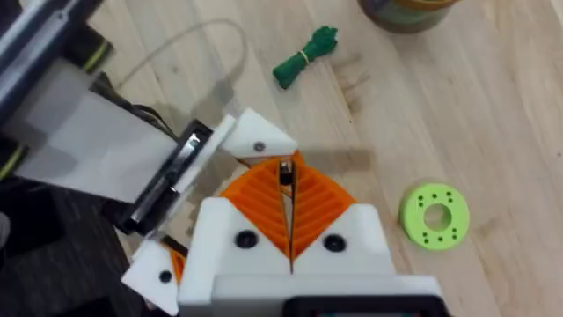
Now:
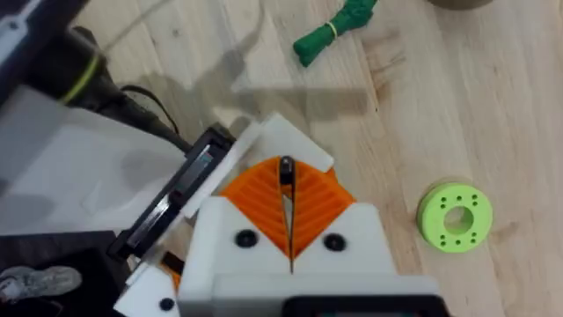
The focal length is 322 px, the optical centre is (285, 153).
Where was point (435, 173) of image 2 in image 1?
[411, 175]
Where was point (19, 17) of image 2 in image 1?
[64, 10]
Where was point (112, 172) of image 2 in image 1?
[117, 142]
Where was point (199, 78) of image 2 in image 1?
[195, 105]
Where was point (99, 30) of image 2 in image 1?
[113, 72]
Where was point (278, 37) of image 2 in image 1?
[260, 67]
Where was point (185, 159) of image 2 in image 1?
[175, 144]
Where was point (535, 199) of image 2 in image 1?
[509, 194]
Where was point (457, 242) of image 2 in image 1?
[440, 239]
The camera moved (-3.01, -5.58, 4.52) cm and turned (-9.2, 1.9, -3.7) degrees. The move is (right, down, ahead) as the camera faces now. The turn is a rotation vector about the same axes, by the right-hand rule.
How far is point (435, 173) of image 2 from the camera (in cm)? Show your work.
In image 1: (411, 175)
Lens distortion: small
Without the rotation = (411, 175) rotated by (9.2, -1.9, 3.7) degrees = (399, 131)
Parallax in y = 131 - 173 = -42 px
Pixels from centre = 131 - 153 = -22 px
Depth = (focal length * move down - pixels from centre * move ahead) / parallax = (322 * (-5.58) - (-22) * 4.52) / (-42) = (-1796.76 - (-99.44)) / (-42) = -1697.32 / (-42) = 40.4 cm
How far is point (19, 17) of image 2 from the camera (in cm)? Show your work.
In image 1: (64, 10)
Lens distortion: small
Without the rotation = (64, 10) rotated by (9.2, -1.9, 3.7) degrees = (38, -79)
Parallax in y = -79 - 17 = -96 px
Pixels from centre = -79 - 153 = -232 px
Depth = (focal length * move down - pixels from centre * move ahead) / parallax = (322 * (-5.58) - (-232) * 4.52) / (-96) = (-1796.76 - (-1048.64)) / (-96) = -748.12 / (-96) = 7.8 cm
